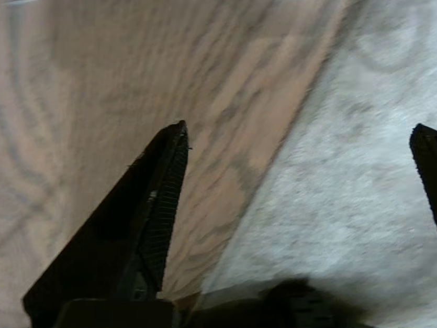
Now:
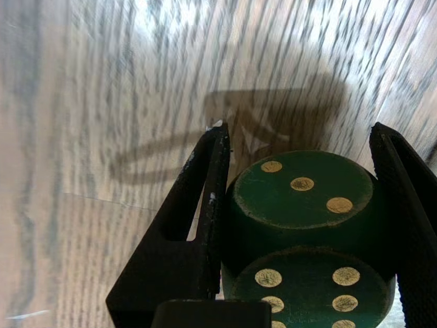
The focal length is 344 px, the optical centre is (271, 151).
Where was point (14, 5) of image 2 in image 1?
out of view
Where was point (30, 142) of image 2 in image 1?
out of view
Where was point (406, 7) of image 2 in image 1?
out of view
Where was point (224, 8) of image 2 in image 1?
out of view
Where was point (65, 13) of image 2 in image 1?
out of view
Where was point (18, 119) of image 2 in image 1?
out of view
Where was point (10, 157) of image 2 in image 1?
out of view
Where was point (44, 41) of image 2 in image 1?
out of view
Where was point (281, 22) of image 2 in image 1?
out of view
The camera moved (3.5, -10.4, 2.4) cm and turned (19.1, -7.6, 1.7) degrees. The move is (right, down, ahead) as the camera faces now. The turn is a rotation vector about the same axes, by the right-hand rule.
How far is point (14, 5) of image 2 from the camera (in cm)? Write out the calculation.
Same point in image 1: out of view, so can't triangulate
Depth by eye ≈ 12.9 cm
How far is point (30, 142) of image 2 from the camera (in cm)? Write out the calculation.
Same point in image 1: out of view, so can't triangulate
Depth by eye ≈ 15.4 cm
